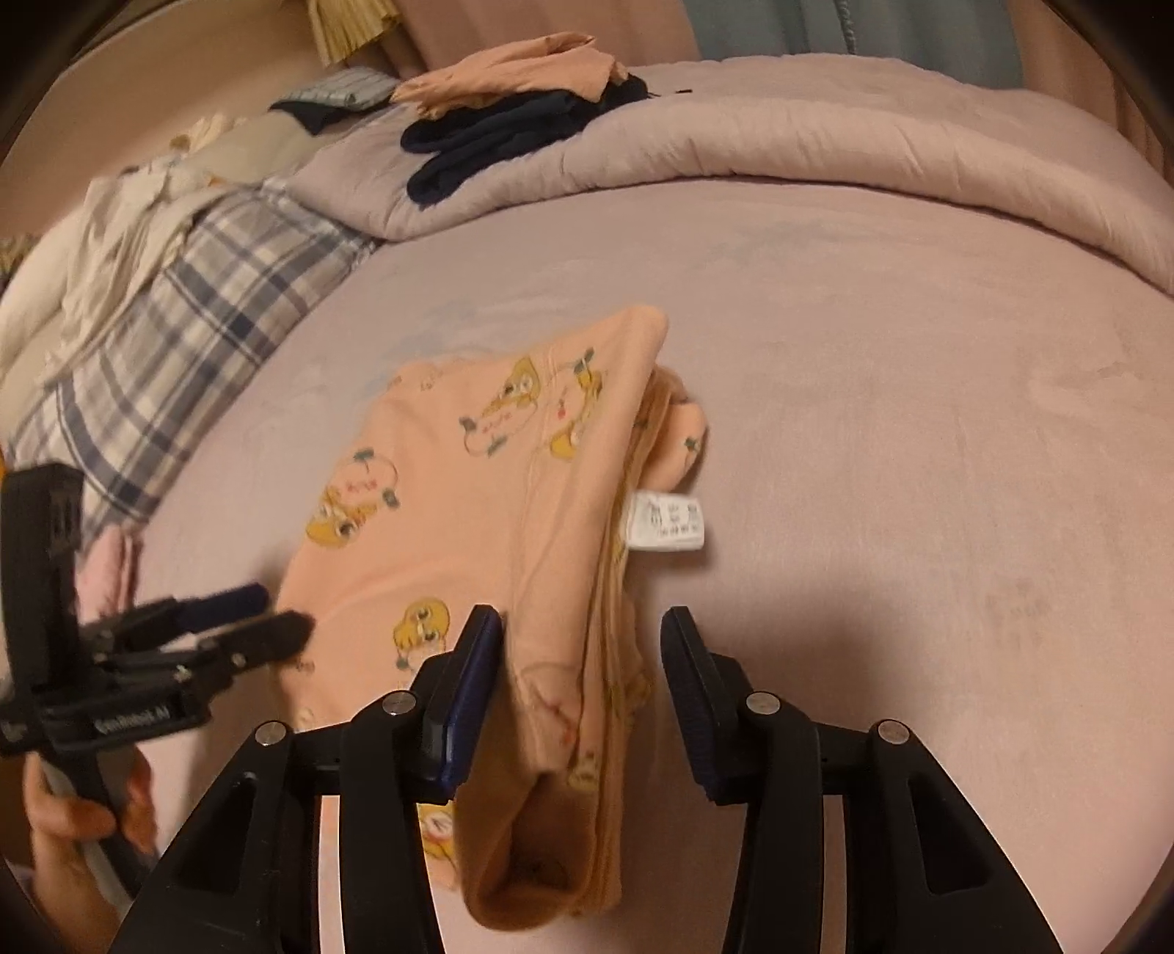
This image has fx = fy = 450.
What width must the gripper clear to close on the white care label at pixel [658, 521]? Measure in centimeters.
2.3 cm
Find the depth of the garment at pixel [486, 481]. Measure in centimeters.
15.8 cm
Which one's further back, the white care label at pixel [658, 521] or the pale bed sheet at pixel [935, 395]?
the pale bed sheet
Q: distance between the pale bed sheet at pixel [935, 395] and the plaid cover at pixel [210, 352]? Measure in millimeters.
730 mm
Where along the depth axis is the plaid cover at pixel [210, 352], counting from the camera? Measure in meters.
0.421 m
